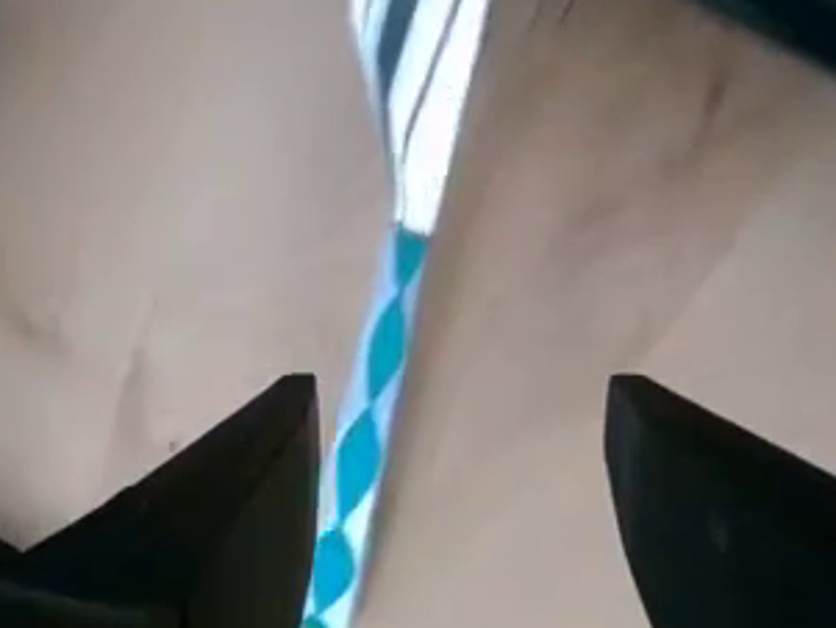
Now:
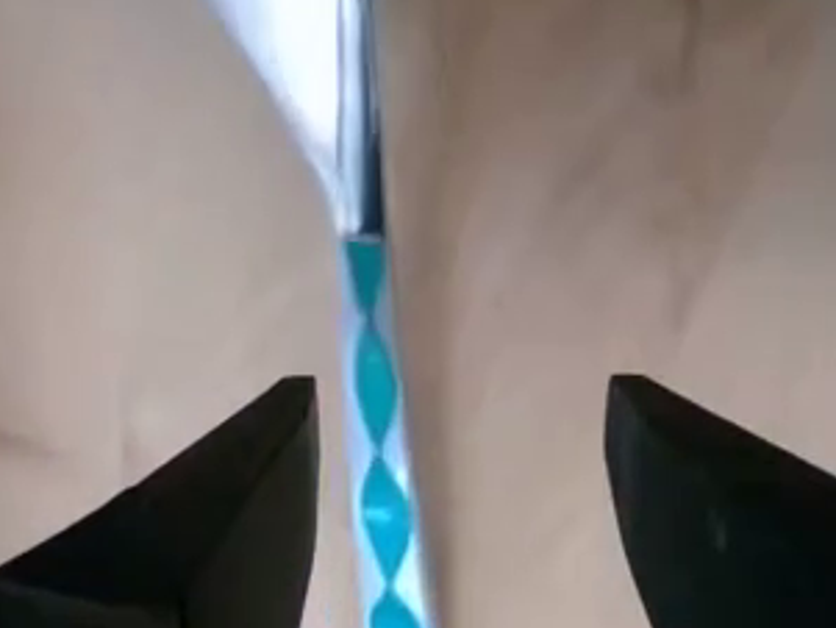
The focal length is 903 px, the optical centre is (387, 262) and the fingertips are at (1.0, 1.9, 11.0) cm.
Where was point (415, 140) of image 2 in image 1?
[468, 164]
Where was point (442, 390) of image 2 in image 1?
[430, 368]
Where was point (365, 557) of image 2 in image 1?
[328, 494]
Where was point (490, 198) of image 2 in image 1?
[513, 220]
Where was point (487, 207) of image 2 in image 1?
[509, 226]
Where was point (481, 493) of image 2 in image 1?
[439, 459]
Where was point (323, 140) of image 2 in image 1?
[394, 144]
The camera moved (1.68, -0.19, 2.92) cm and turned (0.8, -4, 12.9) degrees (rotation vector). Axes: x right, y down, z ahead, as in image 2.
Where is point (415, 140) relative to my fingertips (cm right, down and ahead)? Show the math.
In image 1: (468, 164)
Lens distortion: small
Corrected for the turn = (468, 164) rotated by (-0.8, 4, -12.9) degrees = (509, 153)
Parallax in x = 509 − 415 = 94 px
Pixels from centre = 509 − 387 = 122 px
Depth = (focal length × move right − pixels from centre × move ahead) ÷ parallax = (903 × 1.68 − 122 × 2.92) ÷ 94 = (1517.04 − 356.24) ÷ 94 = 1160.8 ÷ 94 = 12.3 cm
Right of the camera = (x − centre x) × depth ÷ focal length = (415 − 387) × 12.3 ÷ 903 = 0.4 cm
Down from the camera = (y − centre y) × depth ÷ focal length = (140 − 262) × 12.3 ÷ 903 = -1.7 cm
Offset = (right, down, depth) − fingertips = (0.4, -1.7, 12.3) − (1.0, 1.9, 11.0) = (-0.6, -3.6, 1.3) cm
Between the fingers? no
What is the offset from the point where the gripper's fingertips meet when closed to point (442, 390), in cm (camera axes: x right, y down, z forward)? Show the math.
In image 1: (430, 368)
Lens distortion: small
Corrected for the turn = (430, 368) rotated by (-0.8, 4, -12.9) degrees = (517, 362)
Parallax in x = 517 − 442 = 75 px
Pixels from centre = 517 − 387 = 130 px
Depth = (focal length × move right − pixels from centre × move ahead) ÷ parallax = (903 × 1.68 − 130 × 2.92) ÷ 75 = (1517.04 − 379.6) ÷ 75 = 1137.44 ÷ 75 = 15.2 cm
Right of the camera = (x − centre x) × depth ÷ focal length = (442 − 387) × 15.2 ÷ 903 = 0.9 cm
Down from the camera = (y − centre y) × depth ÷ focal length = (390 − 262) × 15.2 ÷ 903 = 2.2 cm
Offset = (right, down, depth) − fingertips = (0.9, 2.2, 15.2) − (1.0, 1.9, 11.0) = (-0.1, 0.3, 4.2) cm
Between the fingers? no
